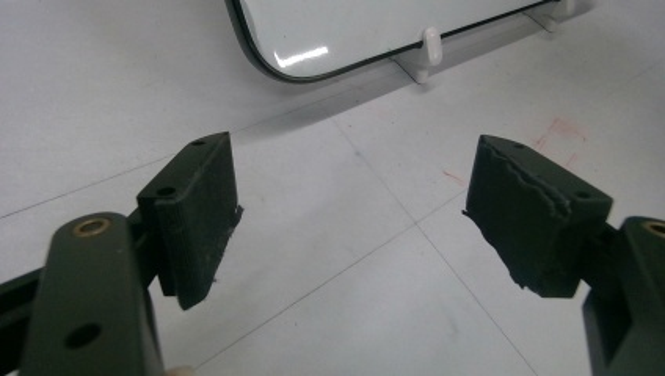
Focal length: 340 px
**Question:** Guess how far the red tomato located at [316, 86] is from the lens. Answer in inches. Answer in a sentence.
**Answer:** I can't tell, because I don't see any red tomato.

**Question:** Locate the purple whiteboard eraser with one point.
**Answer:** I can't tell, because I don't see any purple whiteboard eraser.

